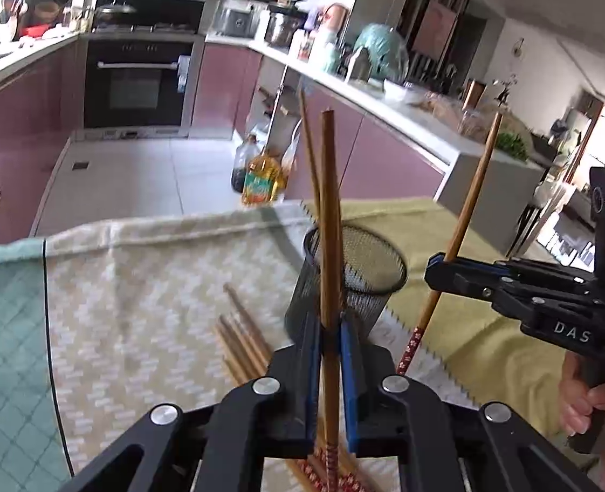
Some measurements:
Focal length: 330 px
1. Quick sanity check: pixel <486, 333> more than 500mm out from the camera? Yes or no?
no
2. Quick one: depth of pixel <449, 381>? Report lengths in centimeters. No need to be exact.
29cm
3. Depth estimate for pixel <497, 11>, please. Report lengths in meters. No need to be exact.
3.13m
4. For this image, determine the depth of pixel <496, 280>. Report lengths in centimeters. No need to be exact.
17cm
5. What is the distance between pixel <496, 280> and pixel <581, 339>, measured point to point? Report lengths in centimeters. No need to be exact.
7cm
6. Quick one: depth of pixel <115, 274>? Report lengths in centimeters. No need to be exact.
29cm
